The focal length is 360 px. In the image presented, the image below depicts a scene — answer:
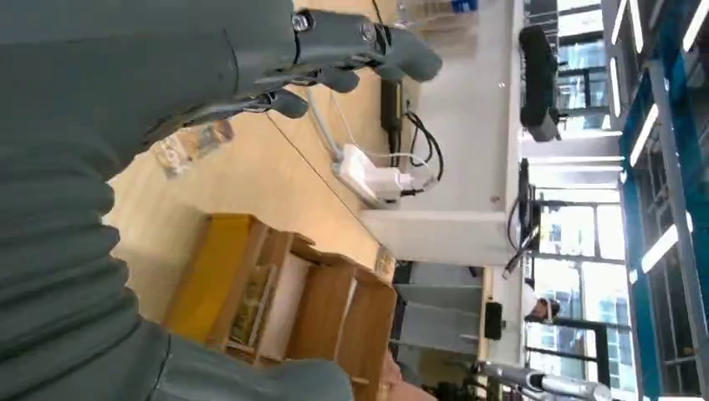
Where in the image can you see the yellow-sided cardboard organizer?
(277, 305)

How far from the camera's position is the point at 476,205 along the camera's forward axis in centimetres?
64.6

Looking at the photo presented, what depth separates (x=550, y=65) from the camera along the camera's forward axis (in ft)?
2.04

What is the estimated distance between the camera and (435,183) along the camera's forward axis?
69.4 cm

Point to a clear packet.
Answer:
(188,146)
